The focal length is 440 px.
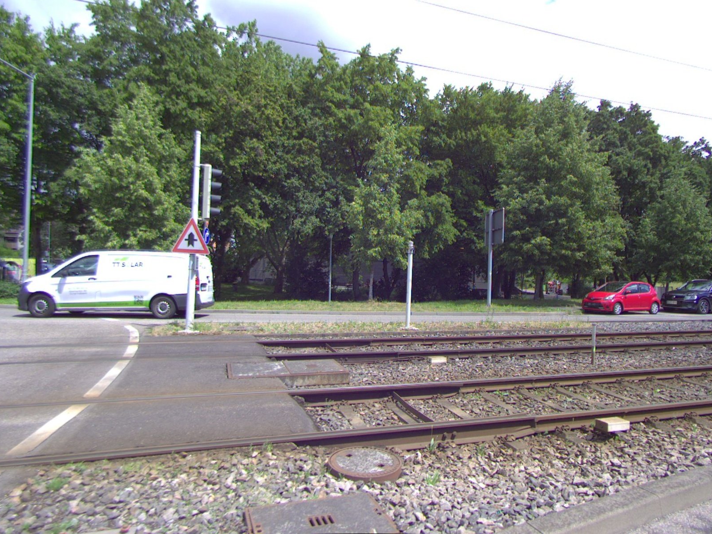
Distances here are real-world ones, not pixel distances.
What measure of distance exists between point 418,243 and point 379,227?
25.9 ft

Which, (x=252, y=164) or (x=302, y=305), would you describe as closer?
(x=302, y=305)

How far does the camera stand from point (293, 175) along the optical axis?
22265 millimetres

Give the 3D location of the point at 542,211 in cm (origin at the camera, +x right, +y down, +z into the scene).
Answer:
(902, -259, 2091)

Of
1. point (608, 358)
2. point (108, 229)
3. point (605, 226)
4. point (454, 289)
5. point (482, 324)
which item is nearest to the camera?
point (608, 358)

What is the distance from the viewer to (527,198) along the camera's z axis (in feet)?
70.5

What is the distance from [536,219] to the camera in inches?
843

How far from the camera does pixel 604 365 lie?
296 inches

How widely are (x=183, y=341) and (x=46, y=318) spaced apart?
5.08m

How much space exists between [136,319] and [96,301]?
2665mm

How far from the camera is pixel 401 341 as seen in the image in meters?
9.52

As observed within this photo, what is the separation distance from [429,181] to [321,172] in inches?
360

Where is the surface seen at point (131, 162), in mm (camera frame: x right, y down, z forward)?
(-8459, -3805, 16840)

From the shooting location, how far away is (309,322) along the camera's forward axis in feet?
33.9

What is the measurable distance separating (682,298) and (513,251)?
8.14 metres

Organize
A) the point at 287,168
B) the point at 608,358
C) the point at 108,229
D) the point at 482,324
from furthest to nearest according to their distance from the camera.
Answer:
the point at 287,168
the point at 108,229
the point at 482,324
the point at 608,358

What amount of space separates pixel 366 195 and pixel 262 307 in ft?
21.1

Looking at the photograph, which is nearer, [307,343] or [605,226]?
[307,343]

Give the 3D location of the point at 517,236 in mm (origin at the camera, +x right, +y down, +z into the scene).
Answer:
(7971, -1437, 21412)

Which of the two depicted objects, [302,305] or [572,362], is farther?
[302,305]

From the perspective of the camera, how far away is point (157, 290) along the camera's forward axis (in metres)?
12.4

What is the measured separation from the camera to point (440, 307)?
53.9 feet

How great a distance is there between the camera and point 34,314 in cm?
1146
